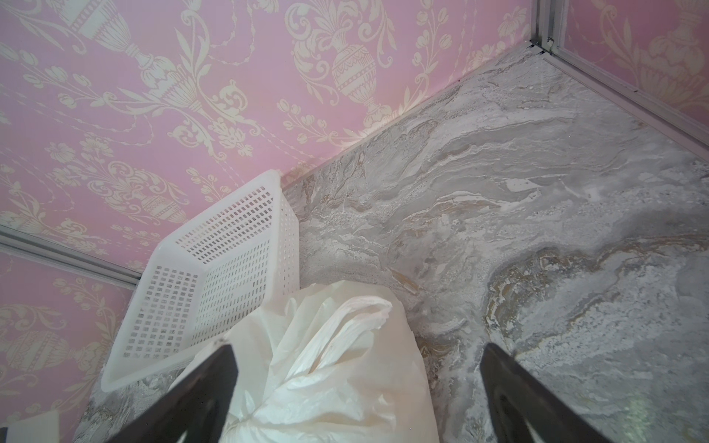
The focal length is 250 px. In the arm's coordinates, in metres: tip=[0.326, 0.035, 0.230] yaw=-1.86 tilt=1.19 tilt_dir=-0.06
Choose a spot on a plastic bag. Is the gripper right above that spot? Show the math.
Plastic bag: at (333, 382)
Going straight down, the gripper lands at: (463, 396)
Gap right in the picture ≈ -0.071 m
Gap up in the picture ≈ 0.005 m
Picture right, in the arm's axes = (cos(yaw), sin(yaw)) = (cos(-1.86), sin(-1.86)) = (-0.285, -0.958)
Picture up, in the arm's axes = (-sin(yaw), cos(yaw)) = (0.958, -0.285)
Move = gap right × picture right + gap up × picture up = -0.071 × (-0.285, -0.958) + 0.005 × (0.958, -0.285) = (0.025, 0.067) m
Goal = tip + move = (0.326, 0.035) + (0.025, 0.067) = (0.351, 0.102) m
Distance to move = √(0.025² + 0.067²) = 0.072 m
Lined up (within 0.02 m)? 0.072 ≥ 0.02, so no
